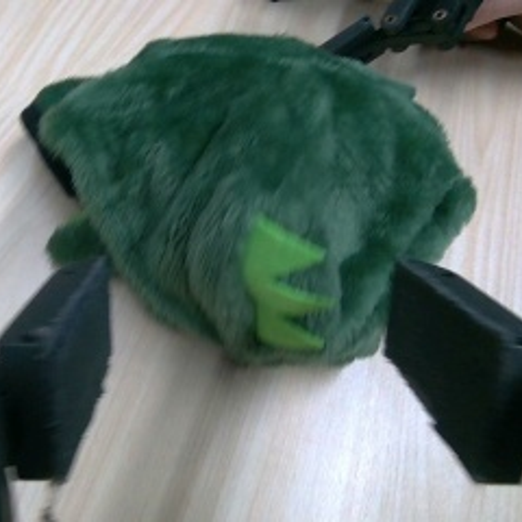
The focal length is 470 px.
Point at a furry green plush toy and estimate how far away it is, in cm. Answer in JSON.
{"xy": [255, 162], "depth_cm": 15.1}
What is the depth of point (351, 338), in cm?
16.6
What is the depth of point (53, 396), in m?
0.068
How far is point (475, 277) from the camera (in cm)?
21.5
